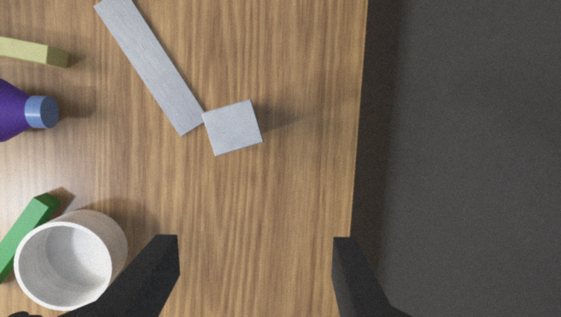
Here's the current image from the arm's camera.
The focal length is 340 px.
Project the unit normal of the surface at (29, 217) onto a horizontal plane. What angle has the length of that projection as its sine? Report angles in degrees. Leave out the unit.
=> 0
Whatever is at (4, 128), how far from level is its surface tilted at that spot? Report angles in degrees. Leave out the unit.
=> 54
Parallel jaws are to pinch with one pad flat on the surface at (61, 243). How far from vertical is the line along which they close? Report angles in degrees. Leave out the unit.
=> 0
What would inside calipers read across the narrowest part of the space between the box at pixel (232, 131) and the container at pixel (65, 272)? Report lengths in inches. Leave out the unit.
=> 6
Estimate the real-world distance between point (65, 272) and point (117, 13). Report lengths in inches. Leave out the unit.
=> 11
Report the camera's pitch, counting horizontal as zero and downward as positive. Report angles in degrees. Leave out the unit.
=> 82
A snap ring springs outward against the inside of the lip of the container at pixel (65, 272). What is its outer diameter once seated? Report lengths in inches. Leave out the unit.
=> 3
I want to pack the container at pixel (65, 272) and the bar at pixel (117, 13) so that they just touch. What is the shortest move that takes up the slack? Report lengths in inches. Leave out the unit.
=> 5
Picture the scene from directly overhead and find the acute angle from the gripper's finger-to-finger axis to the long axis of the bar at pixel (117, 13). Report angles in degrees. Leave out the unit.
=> 58
